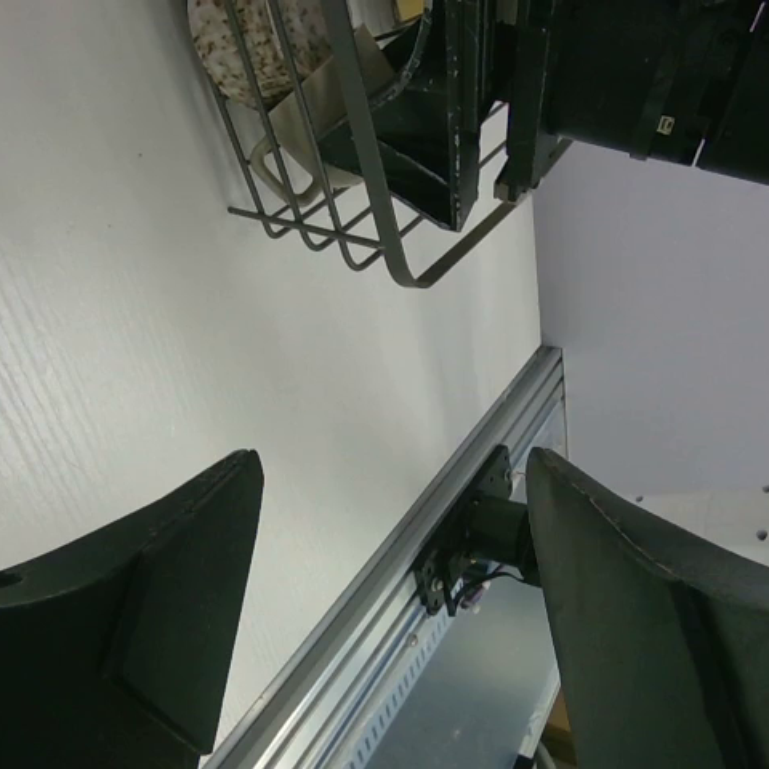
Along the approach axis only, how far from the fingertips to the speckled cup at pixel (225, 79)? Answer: About 20.4 centimetres, forward only.
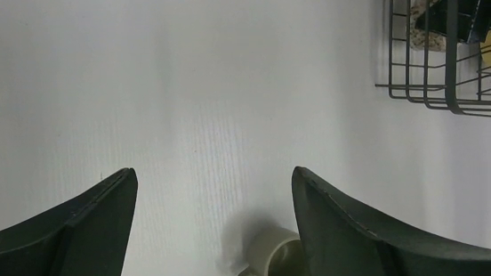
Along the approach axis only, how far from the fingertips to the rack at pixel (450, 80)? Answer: About 17.7 centimetres, forward only.
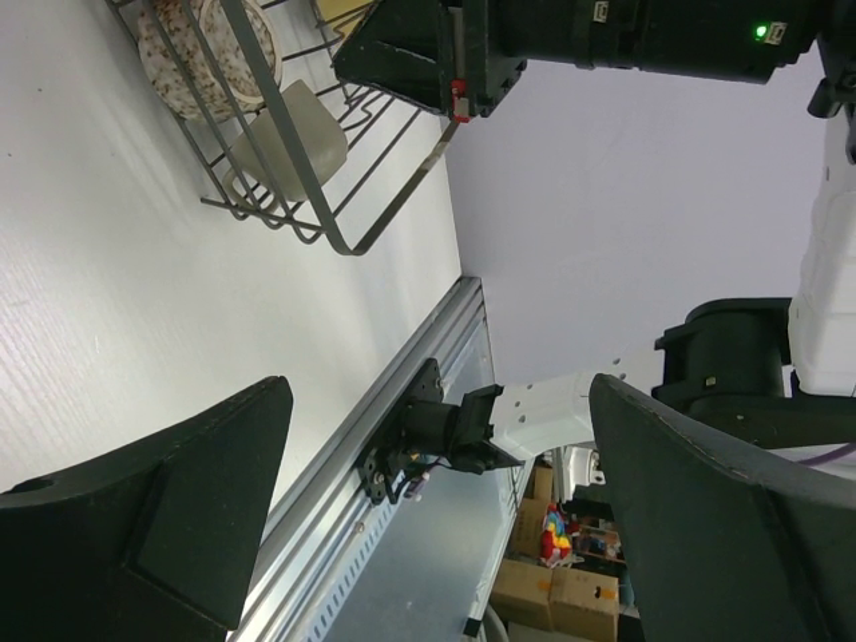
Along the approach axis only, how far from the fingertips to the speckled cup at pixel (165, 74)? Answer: About 20.0 centimetres, forward only.
